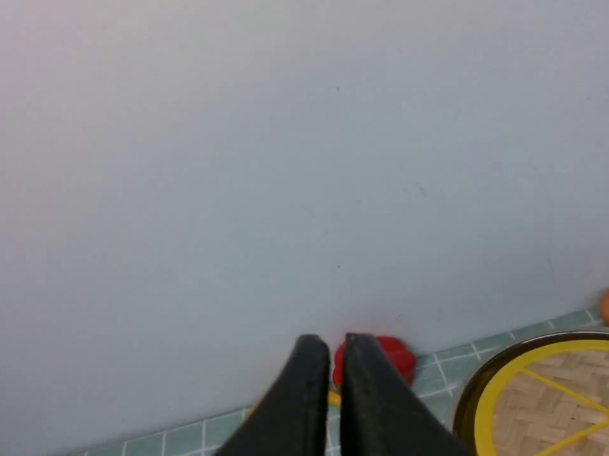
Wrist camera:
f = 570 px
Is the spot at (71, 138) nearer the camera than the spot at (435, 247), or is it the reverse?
spot at (71, 138)

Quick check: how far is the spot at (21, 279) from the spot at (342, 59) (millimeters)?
346

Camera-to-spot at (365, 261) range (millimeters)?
578

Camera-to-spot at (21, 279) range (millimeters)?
530

